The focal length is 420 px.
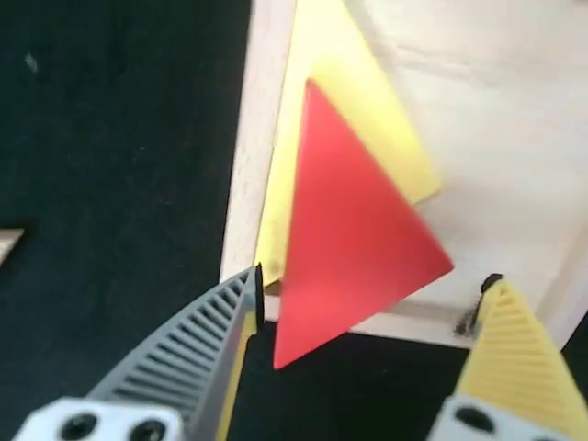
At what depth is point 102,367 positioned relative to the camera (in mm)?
165

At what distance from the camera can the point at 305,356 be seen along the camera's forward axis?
16.1cm

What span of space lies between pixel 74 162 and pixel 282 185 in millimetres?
63

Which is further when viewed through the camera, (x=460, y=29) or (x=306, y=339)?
(x=306, y=339)

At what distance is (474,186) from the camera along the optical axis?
127mm

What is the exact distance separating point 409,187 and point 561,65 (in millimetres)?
50

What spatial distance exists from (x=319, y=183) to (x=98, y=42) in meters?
0.070

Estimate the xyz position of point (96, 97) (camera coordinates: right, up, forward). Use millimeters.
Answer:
(-53, 33, 117)

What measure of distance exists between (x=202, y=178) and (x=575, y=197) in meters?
0.114

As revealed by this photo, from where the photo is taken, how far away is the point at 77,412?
7.1 cm

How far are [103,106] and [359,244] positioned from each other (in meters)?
0.085

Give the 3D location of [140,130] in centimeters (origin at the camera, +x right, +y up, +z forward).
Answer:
(-4.2, 2.5, 12.1)

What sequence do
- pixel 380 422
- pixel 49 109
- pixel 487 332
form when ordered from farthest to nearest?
pixel 380 422
pixel 49 109
pixel 487 332

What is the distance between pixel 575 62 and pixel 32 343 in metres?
0.201

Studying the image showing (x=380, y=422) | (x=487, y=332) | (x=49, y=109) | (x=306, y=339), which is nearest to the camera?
(x=487, y=332)

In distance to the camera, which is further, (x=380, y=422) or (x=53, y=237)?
(x=380, y=422)

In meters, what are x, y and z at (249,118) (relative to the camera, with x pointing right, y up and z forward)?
(-0.010, 0.027, 0.118)

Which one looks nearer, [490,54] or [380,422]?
[490,54]

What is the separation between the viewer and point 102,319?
15.4cm

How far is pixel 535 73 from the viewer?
4.40 inches

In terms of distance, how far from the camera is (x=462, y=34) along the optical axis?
108 mm

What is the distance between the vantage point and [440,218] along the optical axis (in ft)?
0.433

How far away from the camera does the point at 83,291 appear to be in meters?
0.148
